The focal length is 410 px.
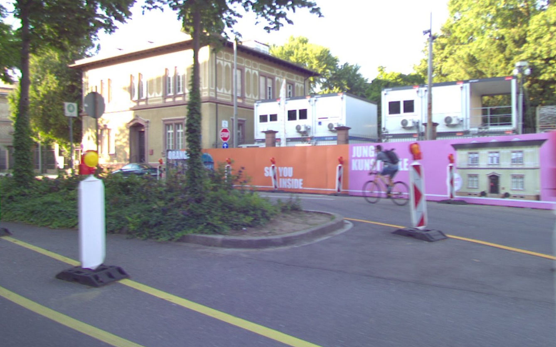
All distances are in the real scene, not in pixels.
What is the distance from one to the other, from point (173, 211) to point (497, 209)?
8.05 metres

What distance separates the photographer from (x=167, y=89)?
33843 mm

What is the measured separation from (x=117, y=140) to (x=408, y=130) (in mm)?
25459

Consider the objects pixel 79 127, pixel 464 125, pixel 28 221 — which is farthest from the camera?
pixel 79 127

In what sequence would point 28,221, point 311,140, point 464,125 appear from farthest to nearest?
point 311,140 → point 464,125 → point 28,221

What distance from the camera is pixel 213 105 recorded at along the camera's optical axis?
103 ft

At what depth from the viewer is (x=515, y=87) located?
2128 cm

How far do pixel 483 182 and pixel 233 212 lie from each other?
8379 millimetres

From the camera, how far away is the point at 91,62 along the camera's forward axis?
1690 inches

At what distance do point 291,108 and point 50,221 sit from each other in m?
21.4

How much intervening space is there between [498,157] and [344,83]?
48.6 meters

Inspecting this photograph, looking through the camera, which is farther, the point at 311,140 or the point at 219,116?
the point at 219,116

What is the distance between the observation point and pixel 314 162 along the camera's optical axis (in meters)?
17.3

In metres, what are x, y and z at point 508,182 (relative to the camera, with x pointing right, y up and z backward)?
(6.50, -0.25, -11.50)

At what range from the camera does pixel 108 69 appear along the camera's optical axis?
38.0 m

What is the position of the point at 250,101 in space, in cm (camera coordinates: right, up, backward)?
(-228, 600, -3512)

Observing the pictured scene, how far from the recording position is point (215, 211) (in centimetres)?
721

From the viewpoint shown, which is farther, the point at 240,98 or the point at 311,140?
the point at 240,98

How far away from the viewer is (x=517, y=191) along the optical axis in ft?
37.0

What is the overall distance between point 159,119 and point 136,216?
91.2 ft

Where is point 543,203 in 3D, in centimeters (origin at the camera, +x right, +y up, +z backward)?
(698, -76, -1070)

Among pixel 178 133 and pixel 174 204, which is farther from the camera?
pixel 178 133

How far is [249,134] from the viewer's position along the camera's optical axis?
34.9 meters
